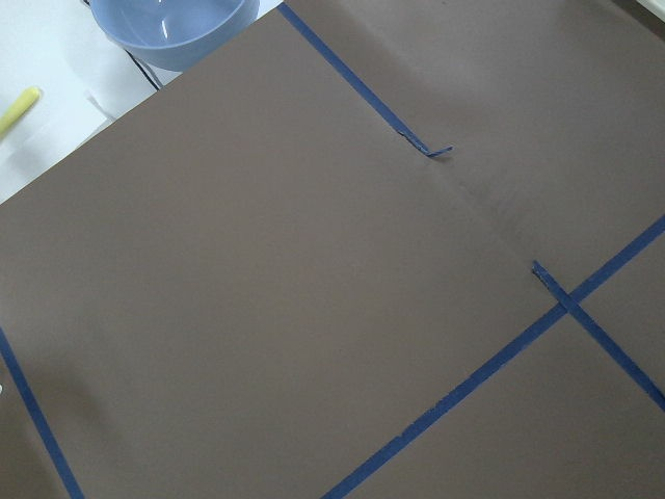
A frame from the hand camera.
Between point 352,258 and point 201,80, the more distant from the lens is point 201,80.
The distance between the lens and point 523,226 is 39.9 centimetres.
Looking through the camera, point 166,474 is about 37.9 centimetres away.
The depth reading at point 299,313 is 40.2 centimetres.
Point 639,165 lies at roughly 40.1 centimetres from the camera.
